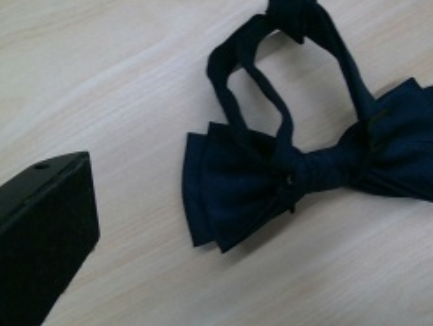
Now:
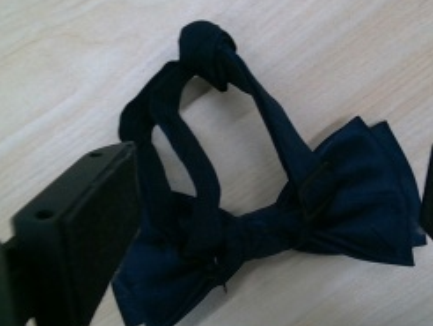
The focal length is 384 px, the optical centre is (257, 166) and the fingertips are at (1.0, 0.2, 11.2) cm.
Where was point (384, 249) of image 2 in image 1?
[431, 189]
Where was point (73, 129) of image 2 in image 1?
[157, 71]
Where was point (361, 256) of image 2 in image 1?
[412, 194]
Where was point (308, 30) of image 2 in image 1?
[372, 4]
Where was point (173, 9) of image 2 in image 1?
out of view
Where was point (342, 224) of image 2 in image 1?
[393, 167]
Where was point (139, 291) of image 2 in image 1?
[212, 211]
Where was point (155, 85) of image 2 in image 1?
[242, 34]
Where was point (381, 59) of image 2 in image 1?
out of view
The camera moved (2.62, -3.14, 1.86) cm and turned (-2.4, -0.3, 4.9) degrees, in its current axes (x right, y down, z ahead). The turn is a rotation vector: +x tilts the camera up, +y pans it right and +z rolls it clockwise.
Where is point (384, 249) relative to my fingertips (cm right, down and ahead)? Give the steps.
Match in image 1: (431, 189)
Lens distortion: small
Corrected for the turn = (431, 189) rotated by (2.4, 0.3, -4.9) degrees = (434, 158)
Disparity in y = 158 − 249 = -91 px
Pixels from centre = 158 − 166 = -8 px
Depth = (focal length × move down − pixels from centre × move ahead) ÷ disparity = (384 × (-3.14) − (-8) × 1.86) ÷ (-91) = (-1205.76 − (-14.88)) ÷ (-91) = -1190.88 ÷ (-91) = 13.1 cm
Right of the camera = (x − centre x) × depth ÷ focal length = (384 − 257) × 13.1 ÷ 384 = 4.3 cm
Down from the camera = (y − centre y) × depth ÷ focal length = (249 − 166) × 13.1 ÷ 384 = 2.8 cm
Offset = (right, down, depth) − fingertips = (4.3, 2.8, 13.1) − (1.0, 0.2, 11.2) = (3.3, 2.6, 1.9) cm
Is that point where the fingertips would close? no
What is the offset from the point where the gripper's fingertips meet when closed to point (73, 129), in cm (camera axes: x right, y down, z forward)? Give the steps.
Match in image 1: (157, 71)
Lens distortion: small
Corrected for the turn = (157, 71) rotated by (2.4, 0.3, -4.9) degrees = (150, 63)
Disparity in x = 150 − 73 = 77 px
Pixels from centre = 150 − 257 = -107 px
Depth = (focal length × move right − pixels from centre × move ahead) ÷ disparity = (384 × 2.62 − (-107) × 1.86) ÷ 77 = (1006.08 − (-199.02)) ÷ 77 = 1205.1 ÷ 77 = 15.7 cm
Right of the camera = (x − centre x) × depth ÷ focal length = (73 − 257) × 15.7 ÷ 384 = -7.5 cm
Down from the camera = (y − centre y) × depth ÷ focal length = (129 − 166) × 15.7 ÷ 384 = -1.5 cm
Offset = (right, down, depth) − fingertips = (-7.5, -1.5, 15.7) − (1.0, 0.2, 11.2) = (-8.5, -1.7, 4.5) cm
Is that point where the fingertips would close? no
